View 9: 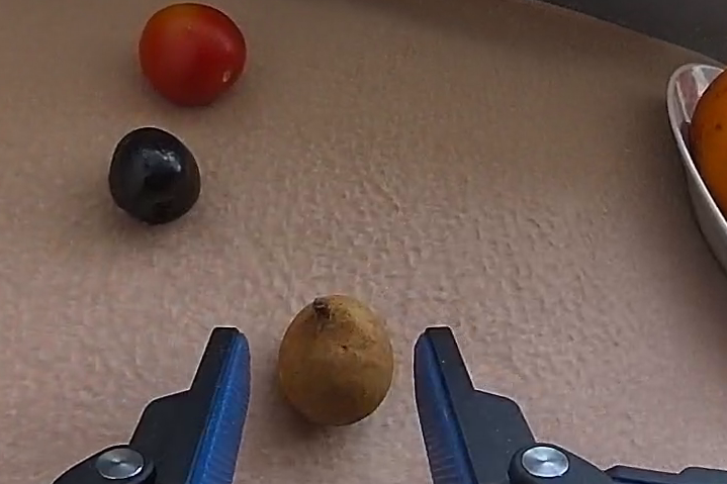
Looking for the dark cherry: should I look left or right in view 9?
left
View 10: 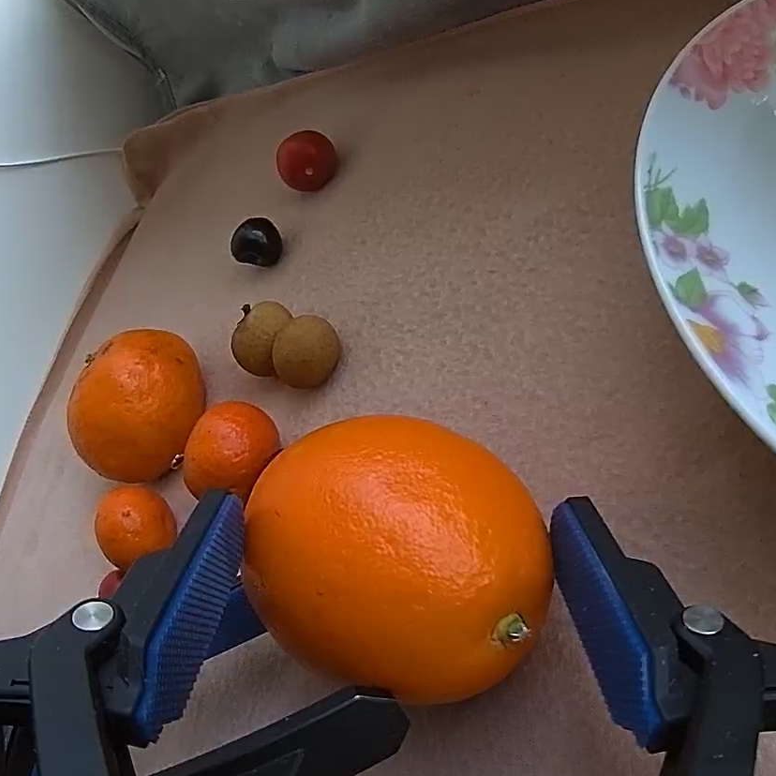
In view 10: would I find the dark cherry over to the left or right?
left
